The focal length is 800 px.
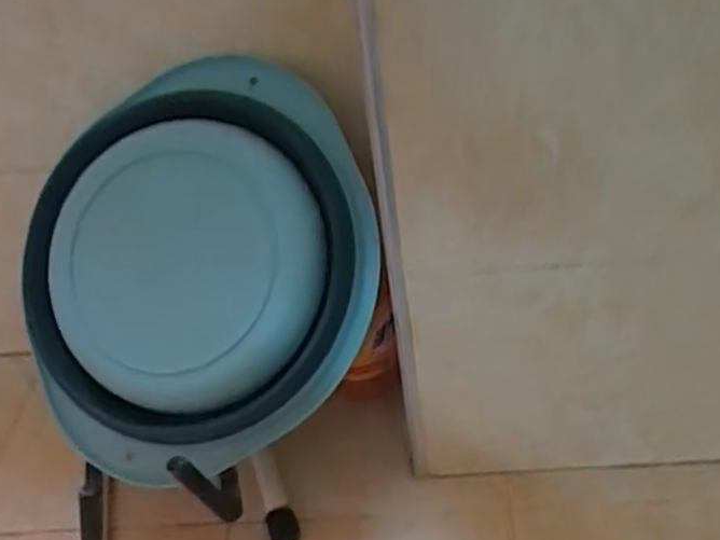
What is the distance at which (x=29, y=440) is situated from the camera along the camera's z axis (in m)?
0.992

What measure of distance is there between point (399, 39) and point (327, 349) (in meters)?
0.291

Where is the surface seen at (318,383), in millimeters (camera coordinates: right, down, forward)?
(-38, 105, 741)

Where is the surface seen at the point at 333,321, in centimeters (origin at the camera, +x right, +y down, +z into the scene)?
(-2.4, 4.8, 74.0)

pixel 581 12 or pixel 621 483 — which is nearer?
pixel 581 12

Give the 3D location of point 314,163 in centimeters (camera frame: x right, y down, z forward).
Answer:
(-4.0, -9.3, 69.2)

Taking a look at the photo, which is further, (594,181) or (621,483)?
(621,483)

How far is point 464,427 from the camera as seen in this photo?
81.1 cm

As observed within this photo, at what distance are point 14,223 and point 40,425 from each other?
25.7 centimetres

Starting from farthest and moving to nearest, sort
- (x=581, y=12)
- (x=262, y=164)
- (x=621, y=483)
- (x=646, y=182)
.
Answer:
1. (x=621, y=483)
2. (x=262, y=164)
3. (x=646, y=182)
4. (x=581, y=12)

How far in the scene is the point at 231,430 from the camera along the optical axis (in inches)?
29.09

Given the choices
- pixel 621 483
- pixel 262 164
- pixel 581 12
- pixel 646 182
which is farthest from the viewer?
pixel 621 483

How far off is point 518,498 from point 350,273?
31.7cm

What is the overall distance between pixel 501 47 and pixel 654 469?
49.0cm

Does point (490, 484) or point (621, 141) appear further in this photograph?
point (490, 484)

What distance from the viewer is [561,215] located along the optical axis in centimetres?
67.5

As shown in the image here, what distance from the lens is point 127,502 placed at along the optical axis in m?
0.886

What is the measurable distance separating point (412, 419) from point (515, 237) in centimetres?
23.5

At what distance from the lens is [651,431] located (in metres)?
0.807

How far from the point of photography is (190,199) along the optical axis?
78.4 centimetres

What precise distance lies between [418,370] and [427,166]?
0.721 ft

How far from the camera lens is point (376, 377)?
3.096ft

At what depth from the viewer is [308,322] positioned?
74.9 centimetres
